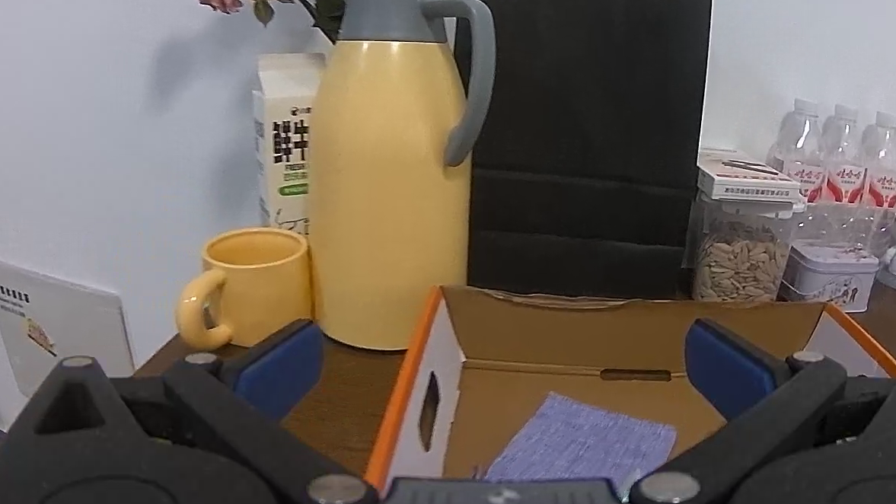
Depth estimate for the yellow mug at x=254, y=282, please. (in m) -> 0.42 meters.
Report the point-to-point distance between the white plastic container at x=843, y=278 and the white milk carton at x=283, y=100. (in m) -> 0.61 meters.
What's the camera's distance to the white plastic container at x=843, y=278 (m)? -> 0.54 meters.
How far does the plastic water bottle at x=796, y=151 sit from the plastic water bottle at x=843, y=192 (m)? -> 0.08 meters.
